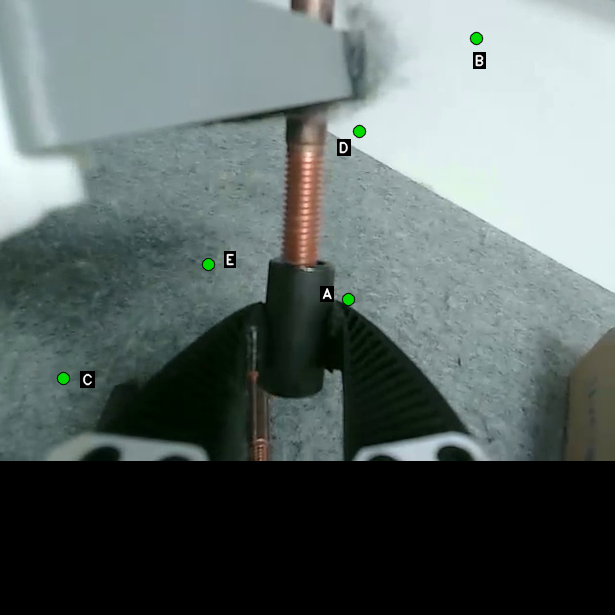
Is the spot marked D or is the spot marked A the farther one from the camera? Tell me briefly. The spot marked D is further away.
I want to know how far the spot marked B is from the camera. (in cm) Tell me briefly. It's roughly 41.7 centimetres from the lens.
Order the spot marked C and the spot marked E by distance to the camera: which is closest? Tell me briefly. It looks like the spot marked C is nearer.
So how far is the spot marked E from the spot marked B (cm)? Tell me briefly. About 32.9 centimetres.
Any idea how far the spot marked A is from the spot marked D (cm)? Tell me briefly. Somewhere around 27.4 centimetres.
